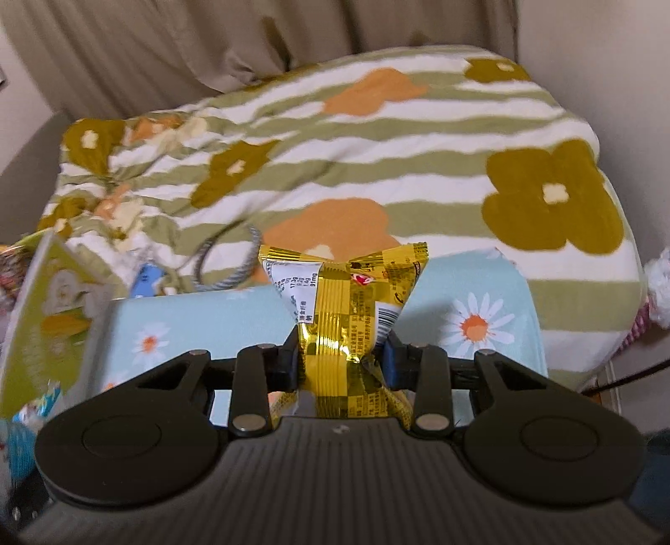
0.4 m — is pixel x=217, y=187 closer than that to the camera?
No.
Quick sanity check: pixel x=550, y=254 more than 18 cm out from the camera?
Yes.
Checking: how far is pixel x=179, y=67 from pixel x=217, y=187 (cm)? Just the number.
81.2
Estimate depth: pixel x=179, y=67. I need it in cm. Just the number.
101.1
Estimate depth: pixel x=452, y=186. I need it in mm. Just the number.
504
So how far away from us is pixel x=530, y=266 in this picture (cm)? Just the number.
38.7
